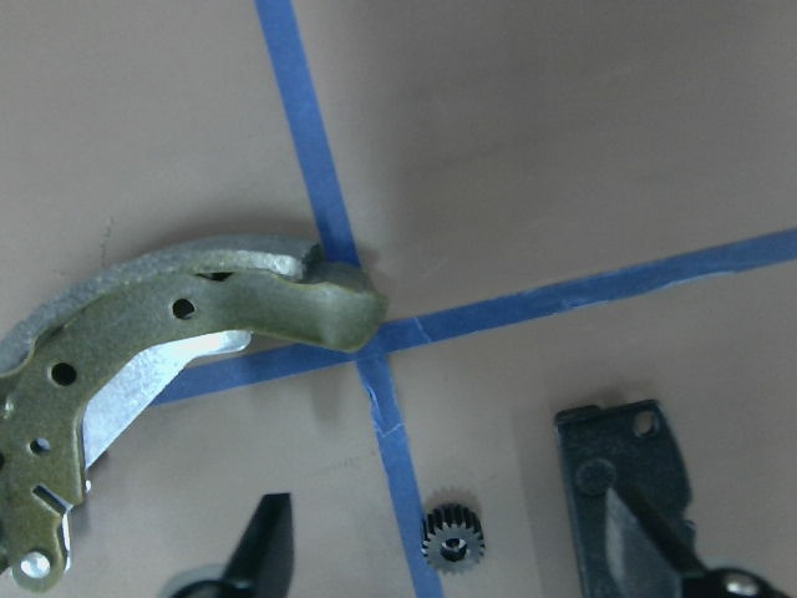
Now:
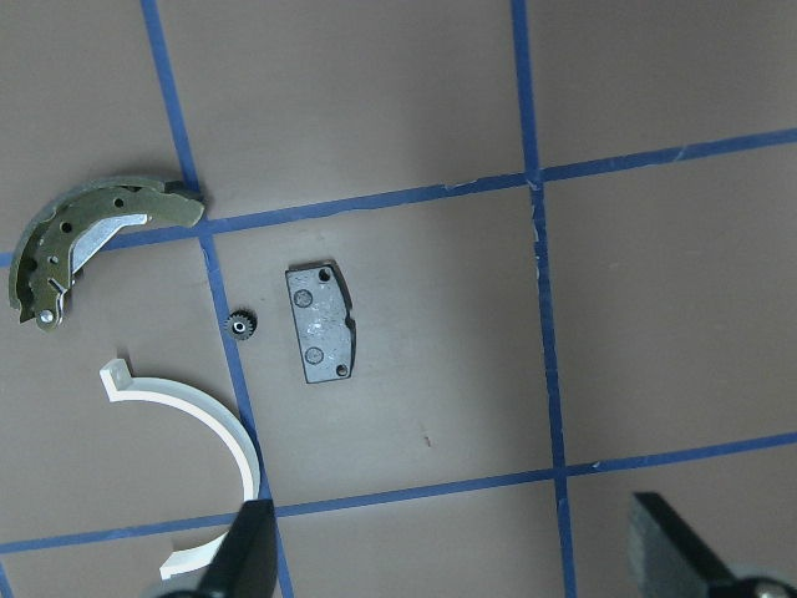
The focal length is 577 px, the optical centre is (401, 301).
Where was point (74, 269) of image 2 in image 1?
[89, 459]
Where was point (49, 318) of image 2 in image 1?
[40, 568]
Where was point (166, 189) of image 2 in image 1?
[304, 275]
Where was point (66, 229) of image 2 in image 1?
[64, 378]
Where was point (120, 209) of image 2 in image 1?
[186, 324]
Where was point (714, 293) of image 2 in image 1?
out of view
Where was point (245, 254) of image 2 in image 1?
[459, 390]
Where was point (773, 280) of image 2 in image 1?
out of view
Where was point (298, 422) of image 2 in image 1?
out of view
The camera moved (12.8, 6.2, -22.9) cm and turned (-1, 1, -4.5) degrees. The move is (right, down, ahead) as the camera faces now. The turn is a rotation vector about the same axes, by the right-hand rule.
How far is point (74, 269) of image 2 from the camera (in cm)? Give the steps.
Match in image 1: (89, 459)
Lens distortion: small
With the camera's turn undone = (89, 459) rotated by (1, -1, 4.5) degrees = (66, 424)
Disparity in y = 424 - 269 = 155 px
Pixels from centre = 424 - 301 = 123 px
Depth = (focal length * move down - pixels from centre * move ahead) / disparity = (577 * 6.2 - 123 * (-22.9)) / 155 = (3577.4 - (-2816.7)) / 155 = 6394.1 / 155 = 41.3 cm
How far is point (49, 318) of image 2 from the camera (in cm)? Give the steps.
Match in image 1: (40, 568)
Lens distortion: small
With the camera's turn undone = (40, 568) rotated by (1, -1, 4.5) degrees = (9, 529)
Disparity in y = 529 - 318 = 211 px
Pixels from centre = 529 - 301 = 228 px
Depth = (focal length * move down - pixels from centre * move ahead) / disparity = (577 * 6.2 - 228 * (-22.9)) / 211 = (3577.4 - (-5221.2)) / 211 = 8798.6 / 211 = 41.7 cm
